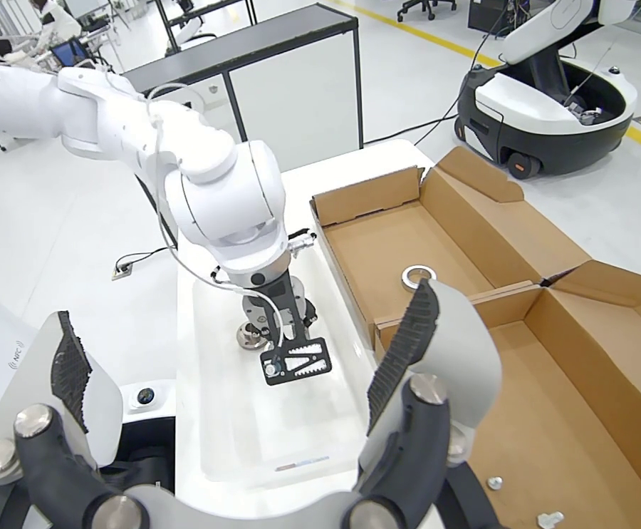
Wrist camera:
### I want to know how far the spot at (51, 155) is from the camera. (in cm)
~326 centimeters

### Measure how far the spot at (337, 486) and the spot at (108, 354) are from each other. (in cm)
~138 centimeters

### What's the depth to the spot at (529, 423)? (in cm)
~41 centimeters

